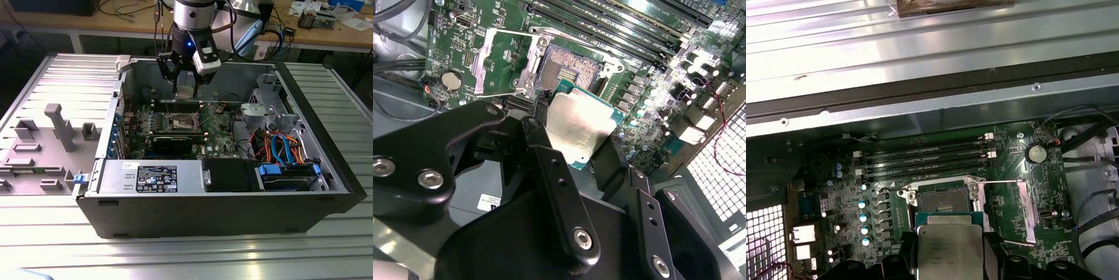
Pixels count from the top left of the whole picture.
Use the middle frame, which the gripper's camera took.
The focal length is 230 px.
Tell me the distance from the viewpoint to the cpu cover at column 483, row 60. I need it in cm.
23.8 centimetres, roughly.
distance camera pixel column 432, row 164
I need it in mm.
About 66 millimetres.
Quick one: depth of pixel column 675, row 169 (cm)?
It's roughly 27.7 centimetres from the lens.
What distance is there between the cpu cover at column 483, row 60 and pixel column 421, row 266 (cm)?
~21.8 centimetres
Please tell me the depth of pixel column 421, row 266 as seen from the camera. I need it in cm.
Approximately 5.5 centimetres.
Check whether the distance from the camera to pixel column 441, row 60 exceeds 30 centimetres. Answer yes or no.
no
